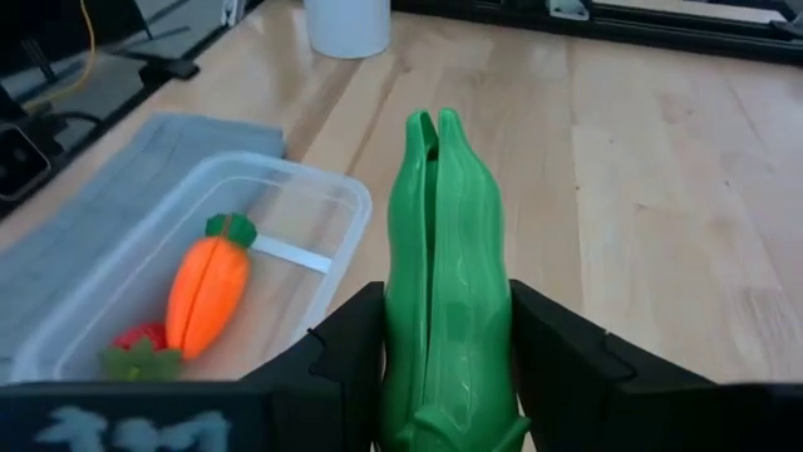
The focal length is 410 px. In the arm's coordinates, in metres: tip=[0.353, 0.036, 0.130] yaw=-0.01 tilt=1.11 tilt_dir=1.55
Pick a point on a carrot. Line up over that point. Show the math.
Carrot: at (210, 280)
Going straight down, the gripper lands at: (443, 296)
Gap right in the image ~ -0.118 m
Gap up in the image ~ 0.072 m
Image right, in the arm's axes = (cos(yaw), sin(yaw)) = (cos(-0.01), sin(-0.01)) = (1.000, -0.010)
Image up, in the arm's axes = (-sin(yaw), cos(yaw)) = (0.010, 1.000)
Move = gap right * image right + gap up * image up = -0.118 * (1.000, -0.010) + 0.072 * (0.010, 1.000) = (-0.117, 0.073) m
Target = tip + move = (0.353, 0.036) + (-0.117, 0.073) = (0.236, 0.109) m
Distance to move = sqrt((-0.117)**2 + 0.073**2) = 0.138 m
Lined up to begin with (within 0.02 m)? 0.138 >= 0.02, so no
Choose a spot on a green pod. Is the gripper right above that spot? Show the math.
Green pod: at (449, 408)
Going straight down, the gripper lands at: (443, 296)
Gap right in the image ~ -0.003 m
Gap up in the image ~ -0.034 m
Image right, in the arm's axes = (cos(yaw), sin(yaw)) = (cos(-0.01), sin(-0.01)) = (1.000, -0.010)
Image up, in the arm's axes = (-sin(yaw), cos(yaw)) = (0.010, 1.000)
Move = gap right * image right + gap up * image up = -0.003 * (1.000, -0.010) + (-0.034) * (0.010, 1.000) = (-0.003, -0.034) m
Target = tip + move = (0.353, 0.036) + (-0.003, -0.034) = (0.350, 0.002) m
Distance to move = sqrt((-0.003)**2 + (-0.034)**2) = 0.034 m
Lined up (within 0.02 m)? 0.034 >= 0.02, so no
